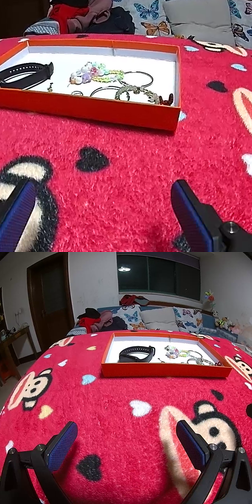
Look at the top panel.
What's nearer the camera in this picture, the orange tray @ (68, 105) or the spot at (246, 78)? The orange tray @ (68, 105) is in front.
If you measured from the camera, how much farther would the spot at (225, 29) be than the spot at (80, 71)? The spot at (225, 29) is farther by 1.255 m.
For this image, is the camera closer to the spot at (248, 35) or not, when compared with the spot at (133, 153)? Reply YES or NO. NO
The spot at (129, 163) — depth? Around 0.195 m.
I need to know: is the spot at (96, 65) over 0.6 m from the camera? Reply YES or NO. NO
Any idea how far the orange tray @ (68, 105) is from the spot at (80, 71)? My estimate is 0.103 m.
